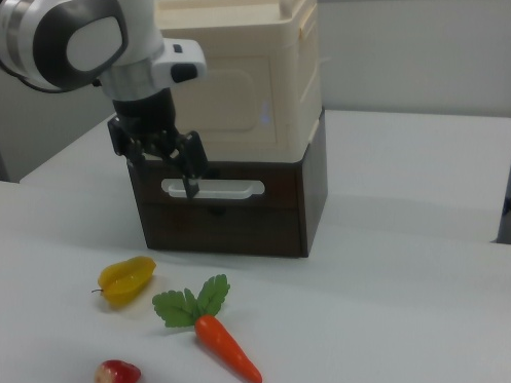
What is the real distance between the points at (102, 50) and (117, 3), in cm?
5.5
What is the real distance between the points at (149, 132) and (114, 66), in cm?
10.1
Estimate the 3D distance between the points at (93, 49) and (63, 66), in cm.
3.6
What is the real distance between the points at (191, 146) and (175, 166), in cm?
4.8
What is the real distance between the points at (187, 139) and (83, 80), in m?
0.173
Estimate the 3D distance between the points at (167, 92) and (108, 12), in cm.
15.1
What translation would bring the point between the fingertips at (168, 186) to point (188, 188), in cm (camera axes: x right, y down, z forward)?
3.2, 0.6, -4.2
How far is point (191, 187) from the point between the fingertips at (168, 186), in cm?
5.6
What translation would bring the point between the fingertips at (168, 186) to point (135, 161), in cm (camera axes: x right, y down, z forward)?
-4.7, -3.5, -0.7
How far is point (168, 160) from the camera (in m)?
0.830
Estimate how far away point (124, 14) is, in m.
0.680
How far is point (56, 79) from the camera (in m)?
0.649
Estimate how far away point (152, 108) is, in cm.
77.3
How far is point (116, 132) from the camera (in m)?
0.864
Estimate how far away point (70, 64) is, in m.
0.638
